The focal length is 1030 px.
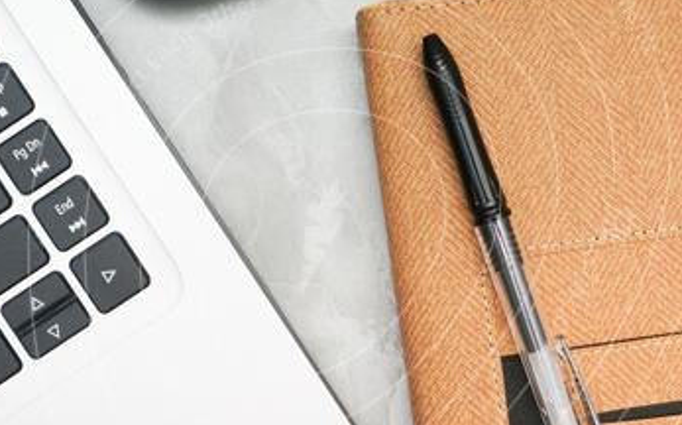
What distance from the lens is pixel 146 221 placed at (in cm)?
33

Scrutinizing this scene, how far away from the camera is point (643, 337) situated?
37 centimetres

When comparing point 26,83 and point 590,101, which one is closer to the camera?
point 26,83

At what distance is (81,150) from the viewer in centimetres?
32

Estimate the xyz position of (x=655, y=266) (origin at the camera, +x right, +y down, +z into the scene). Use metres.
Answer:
(0.11, 0.02, 0.38)

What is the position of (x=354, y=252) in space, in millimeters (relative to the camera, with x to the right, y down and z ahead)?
(5, 16, 397)

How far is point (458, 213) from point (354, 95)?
0.06 meters

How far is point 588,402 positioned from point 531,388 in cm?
2

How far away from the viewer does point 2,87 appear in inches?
12.6

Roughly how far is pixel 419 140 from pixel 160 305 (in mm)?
115

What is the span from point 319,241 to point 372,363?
5cm

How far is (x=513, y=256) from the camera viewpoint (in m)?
0.37

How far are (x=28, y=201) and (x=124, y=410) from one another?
0.07 meters

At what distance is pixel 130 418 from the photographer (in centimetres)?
33

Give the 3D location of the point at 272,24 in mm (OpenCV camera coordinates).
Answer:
(-27, -72, 404)

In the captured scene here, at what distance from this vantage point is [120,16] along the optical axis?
1.31 feet

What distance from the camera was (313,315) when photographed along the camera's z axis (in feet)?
1.29

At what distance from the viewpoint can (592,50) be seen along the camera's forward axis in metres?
0.39

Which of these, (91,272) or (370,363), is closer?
(91,272)

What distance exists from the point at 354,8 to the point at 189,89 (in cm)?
7
